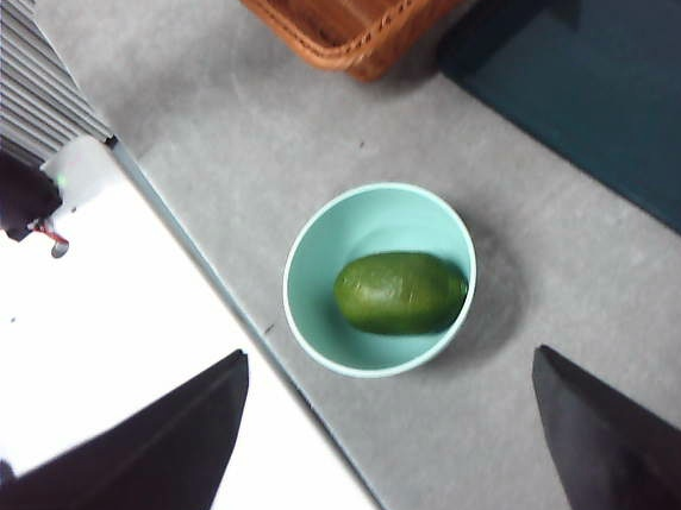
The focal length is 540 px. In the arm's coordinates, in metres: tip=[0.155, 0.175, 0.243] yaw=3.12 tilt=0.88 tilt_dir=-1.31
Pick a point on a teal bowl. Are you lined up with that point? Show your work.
Teal bowl: pixel (312, 339)
Where the gripper would land if lowered vertically: (511, 451)
Error right in the picture ≈ -0.105 m
Error up in the picture ≈ 0.059 m
Picture right, in the arm's axes = (cos(yaw), sin(yaw)) = (cos(3.12), sin(3.12)) = (-1.000, 0.022)
Picture up, in the arm's axes = (-sin(yaw), cos(yaw)) = (-0.022, -1.000)
Move = error right · picture right + error up · picture up = -0.105 · (-1.000, 0.022) + 0.059 · (-0.022, -1.000) = (0.104, -0.061) m
Target = tip + move = (0.155, 0.175) + (0.104, -0.061) = (0.259, 0.114) m
Distance to move = √(0.104² + (-0.061)²) = 0.121 m
Lined up (within 0.02 m)? 0.121 ≥ 0.02, so no
